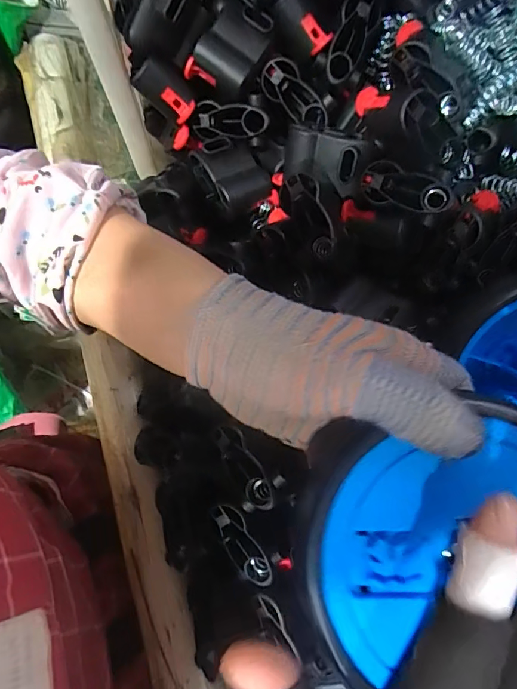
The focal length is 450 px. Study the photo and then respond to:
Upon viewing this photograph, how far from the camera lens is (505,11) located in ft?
1.05

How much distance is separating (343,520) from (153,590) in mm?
197

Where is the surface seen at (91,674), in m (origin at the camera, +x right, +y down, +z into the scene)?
(-0.100, 0.199, 0.268)

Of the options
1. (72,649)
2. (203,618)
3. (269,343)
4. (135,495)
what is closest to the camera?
(269,343)

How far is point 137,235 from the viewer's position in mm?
223

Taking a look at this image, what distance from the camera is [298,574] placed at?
18.0 cm

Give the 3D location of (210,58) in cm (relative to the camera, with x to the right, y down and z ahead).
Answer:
(-3.7, -21.8, 34.1)

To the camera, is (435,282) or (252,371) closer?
(252,371)

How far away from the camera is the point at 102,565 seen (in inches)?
13.74

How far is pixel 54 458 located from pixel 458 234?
391 mm

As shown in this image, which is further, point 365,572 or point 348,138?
point 348,138

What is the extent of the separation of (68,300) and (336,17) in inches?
11.30

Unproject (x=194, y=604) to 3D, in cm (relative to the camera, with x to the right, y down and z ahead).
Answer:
(-4.4, 17.8, 30.5)

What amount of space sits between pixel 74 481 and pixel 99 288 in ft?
0.80

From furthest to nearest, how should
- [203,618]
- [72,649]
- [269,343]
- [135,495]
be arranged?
[135,495]
[203,618]
[72,649]
[269,343]

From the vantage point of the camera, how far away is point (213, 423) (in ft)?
1.02

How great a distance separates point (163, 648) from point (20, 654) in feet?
0.36

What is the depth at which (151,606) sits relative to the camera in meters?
0.31

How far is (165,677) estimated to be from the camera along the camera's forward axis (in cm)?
29.5

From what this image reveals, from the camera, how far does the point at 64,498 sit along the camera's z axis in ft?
1.19

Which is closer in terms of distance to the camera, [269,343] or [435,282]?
[269,343]

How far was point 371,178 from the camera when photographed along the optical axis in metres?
0.31

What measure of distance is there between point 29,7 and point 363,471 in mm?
620
